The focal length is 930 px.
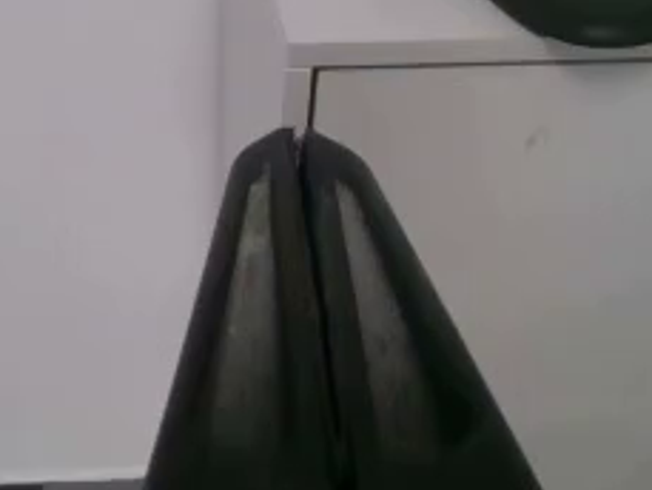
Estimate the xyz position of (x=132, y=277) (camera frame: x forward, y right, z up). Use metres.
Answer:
(0.644, -0.139, -0.023)

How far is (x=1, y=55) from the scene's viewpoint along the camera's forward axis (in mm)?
515

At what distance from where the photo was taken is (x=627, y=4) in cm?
28.0

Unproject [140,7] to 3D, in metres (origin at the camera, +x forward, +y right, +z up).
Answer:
(0.510, -0.106, 0.135)

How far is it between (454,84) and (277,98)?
2.11 inches

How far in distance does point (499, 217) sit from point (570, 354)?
95 mm

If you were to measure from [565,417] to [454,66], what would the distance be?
21.0 cm

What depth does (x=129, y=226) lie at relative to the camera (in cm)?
61.4

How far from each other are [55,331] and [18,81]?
0.708ft

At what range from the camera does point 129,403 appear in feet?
2.432

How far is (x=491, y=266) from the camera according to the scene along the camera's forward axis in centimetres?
34.7

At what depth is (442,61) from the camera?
0.912ft

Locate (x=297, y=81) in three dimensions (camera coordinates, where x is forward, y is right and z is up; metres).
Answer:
(0.271, -0.010, 0.048)

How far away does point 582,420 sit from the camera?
43.4 cm

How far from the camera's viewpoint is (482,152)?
30.6 cm

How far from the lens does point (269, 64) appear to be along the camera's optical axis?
300mm
